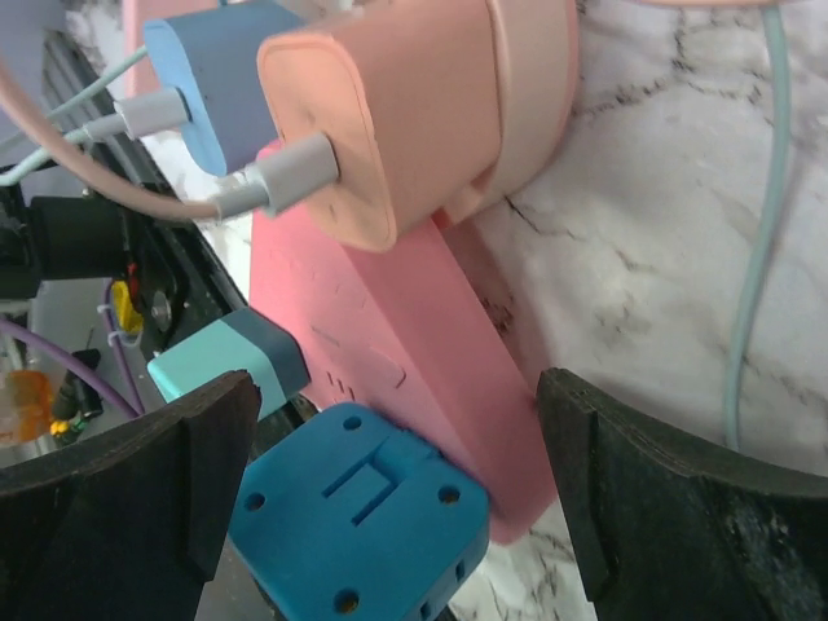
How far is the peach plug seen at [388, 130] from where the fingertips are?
I estimate 7.9cm.
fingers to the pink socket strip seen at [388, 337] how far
I estimate 1.6cm.
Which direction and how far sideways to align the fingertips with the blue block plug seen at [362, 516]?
Best guess: 0.9cm left.
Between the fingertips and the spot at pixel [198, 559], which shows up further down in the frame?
In the frame, the spot at pixel [198, 559] appears further down.
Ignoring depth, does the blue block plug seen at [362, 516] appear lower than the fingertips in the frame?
Yes.
